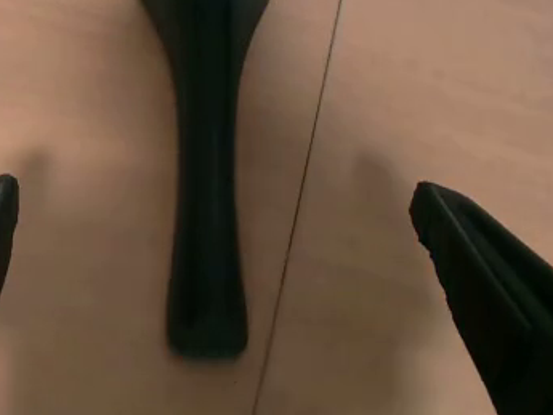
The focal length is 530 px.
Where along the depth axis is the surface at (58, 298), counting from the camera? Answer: The distance from the camera to the surface at (58, 298) is 0.133 m.
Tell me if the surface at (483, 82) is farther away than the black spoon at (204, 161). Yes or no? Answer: yes
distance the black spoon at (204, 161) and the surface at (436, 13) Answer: The black spoon at (204, 161) and the surface at (436, 13) sit about 0.112 m from each other.
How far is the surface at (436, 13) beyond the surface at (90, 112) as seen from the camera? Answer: How much farther the surface at (436, 13) is than the surface at (90, 112) from the camera: 0.048 m.
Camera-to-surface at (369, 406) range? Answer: The distance from the camera to the surface at (369, 406) is 0.143 m.
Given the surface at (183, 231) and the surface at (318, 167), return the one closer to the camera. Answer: Between the surface at (183, 231) and the surface at (318, 167), the one that comes first in depth is the surface at (183, 231).
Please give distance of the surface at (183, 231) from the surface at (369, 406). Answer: The Euclidean distance from the surface at (183, 231) to the surface at (369, 406) measures 0.068 m.
